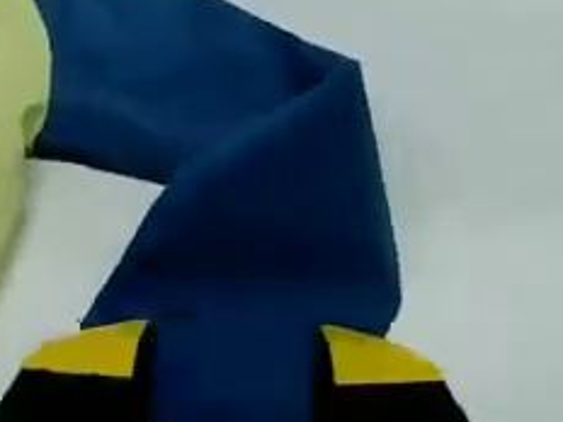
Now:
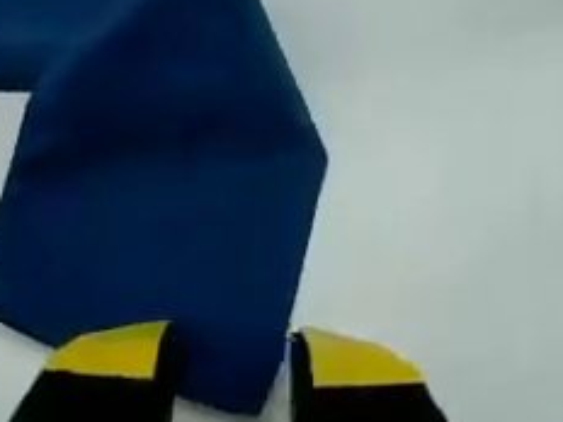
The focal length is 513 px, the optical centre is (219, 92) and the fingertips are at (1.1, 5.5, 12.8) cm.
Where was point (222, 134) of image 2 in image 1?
[318, 264]
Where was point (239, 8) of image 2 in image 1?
[356, 154]
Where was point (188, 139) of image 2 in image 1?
[288, 263]
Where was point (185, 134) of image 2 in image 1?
[287, 259]
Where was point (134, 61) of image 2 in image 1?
[258, 187]
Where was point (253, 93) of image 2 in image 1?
[351, 240]
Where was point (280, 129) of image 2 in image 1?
[366, 274]
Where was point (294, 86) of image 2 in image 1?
[390, 236]
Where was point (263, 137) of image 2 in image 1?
[352, 271]
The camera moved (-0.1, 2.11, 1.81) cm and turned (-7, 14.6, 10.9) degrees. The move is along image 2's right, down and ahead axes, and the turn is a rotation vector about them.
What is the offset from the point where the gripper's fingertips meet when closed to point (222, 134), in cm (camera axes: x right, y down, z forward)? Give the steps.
In image 1: (318, 264)
Lens distortion: too large to triangulate
Depth by eye ≈ 15.6 cm
Right of the camera = (x - centre x) * depth / focal length = (222 - 219) * 15.6 / 513 = 0.1 cm
Down from the camera = (y - centre y) * depth / focal length = (134 - 92) * 15.6 / 513 = 1.3 cm
Offset = (right, down, depth) - fingertips = (0.1, 1.3, 15.6) - (1.1, 5.5, 12.8) = (-1.0, -4.2, 2.8) cm
Is that point where the fingertips would close? no
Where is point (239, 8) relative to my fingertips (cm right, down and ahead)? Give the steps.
In image 1: (356, 154)
Lens distortion: small
Corrected for the turn = (356, 154) rotated by (7, -14.6, -10.9) degrees = (225, 76)
Parallax in y = 76 - 8 = 68 px
Pixels from centre = 76 - 92 = -16 px
Depth = (focal length * move down - pixels from centre * move ahead) / parallax = (513 * 2.11 - (-16) * 1.81) / 68 = (1082.43 - (-28.96)) / 68 = 1111.39 / 68 = 16.3 cm
Right of the camera = (x - centre x) * depth / focal length = (239 - 219) * 16.3 / 513 = 0.6 cm
Down from the camera = (y - centre y) * depth / focal length = (8 - 92) * 16.3 / 513 = -2.7 cm
Offset = (right, down, depth) - fingertips = (0.6, -2.7, 16.3) - (1.1, 5.5, 12.8) = (-0.5, -8.2, 3.5) cm
Is that point where the fingertips would close? no
